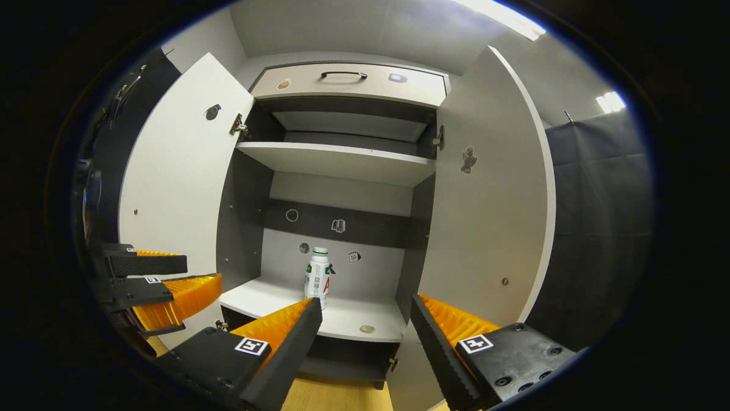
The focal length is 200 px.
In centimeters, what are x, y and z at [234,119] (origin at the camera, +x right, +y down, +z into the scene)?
(-30.3, -23.1, 33.8)

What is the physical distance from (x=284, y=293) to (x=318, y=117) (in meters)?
0.61

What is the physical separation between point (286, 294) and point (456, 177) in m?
0.56

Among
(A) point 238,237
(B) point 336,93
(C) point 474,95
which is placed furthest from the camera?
(A) point 238,237

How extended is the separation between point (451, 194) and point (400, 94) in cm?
28.9

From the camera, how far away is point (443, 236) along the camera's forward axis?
0.985ft

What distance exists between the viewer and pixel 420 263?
426mm

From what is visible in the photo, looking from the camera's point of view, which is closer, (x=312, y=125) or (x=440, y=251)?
(x=440, y=251)

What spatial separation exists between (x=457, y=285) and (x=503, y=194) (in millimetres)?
146

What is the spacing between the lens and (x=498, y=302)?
130 millimetres

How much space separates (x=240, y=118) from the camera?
354 millimetres

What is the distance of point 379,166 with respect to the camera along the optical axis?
45.5cm

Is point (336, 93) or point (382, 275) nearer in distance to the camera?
point (336, 93)

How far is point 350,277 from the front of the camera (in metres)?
0.59

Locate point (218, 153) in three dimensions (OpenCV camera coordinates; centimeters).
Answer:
(-31.6, -13.0, 31.9)

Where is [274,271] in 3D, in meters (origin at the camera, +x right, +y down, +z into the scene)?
(-0.313, 0.255, 0.586)

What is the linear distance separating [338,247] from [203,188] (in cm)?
43.5

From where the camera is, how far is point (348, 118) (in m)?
0.52

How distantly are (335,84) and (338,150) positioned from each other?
0.20 m

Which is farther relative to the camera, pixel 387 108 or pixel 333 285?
pixel 333 285

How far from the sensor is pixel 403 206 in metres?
0.61

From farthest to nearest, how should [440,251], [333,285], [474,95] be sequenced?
[333,285]
[440,251]
[474,95]

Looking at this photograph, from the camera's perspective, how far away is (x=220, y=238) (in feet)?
1.21
